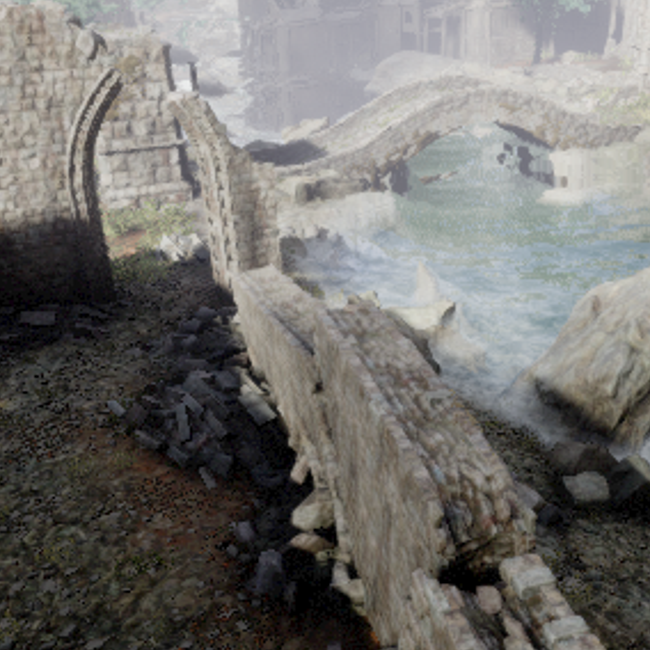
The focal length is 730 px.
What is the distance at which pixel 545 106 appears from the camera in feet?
113

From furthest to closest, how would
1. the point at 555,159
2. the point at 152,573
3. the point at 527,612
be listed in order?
the point at 555,159
the point at 152,573
the point at 527,612

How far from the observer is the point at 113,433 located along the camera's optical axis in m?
12.8

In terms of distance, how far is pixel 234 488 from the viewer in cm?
1125

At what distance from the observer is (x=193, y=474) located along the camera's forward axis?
11.6m

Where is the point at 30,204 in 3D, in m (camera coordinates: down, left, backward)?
(-2.73, 6.53, -16.72)

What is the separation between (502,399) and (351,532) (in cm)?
787

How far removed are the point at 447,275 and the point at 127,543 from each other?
18064 millimetres

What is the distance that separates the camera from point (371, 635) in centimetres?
824

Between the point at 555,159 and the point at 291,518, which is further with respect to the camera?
the point at 555,159

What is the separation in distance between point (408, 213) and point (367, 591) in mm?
23682

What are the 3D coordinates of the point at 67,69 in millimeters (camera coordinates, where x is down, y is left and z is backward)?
(-5507, 5481, -15811)

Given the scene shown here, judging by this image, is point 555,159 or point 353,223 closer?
point 353,223

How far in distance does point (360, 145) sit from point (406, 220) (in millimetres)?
4457

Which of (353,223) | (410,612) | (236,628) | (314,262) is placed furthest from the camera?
(353,223)

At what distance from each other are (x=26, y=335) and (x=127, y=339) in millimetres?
2172

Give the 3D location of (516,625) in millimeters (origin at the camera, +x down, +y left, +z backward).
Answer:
(2016, -1300, -4979)

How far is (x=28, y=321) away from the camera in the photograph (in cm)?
1689

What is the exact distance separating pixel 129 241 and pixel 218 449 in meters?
13.5

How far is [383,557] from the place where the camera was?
24.8ft

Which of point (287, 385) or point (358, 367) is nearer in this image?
point (358, 367)

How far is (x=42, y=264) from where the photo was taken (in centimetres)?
1736

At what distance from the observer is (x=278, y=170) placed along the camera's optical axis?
102ft
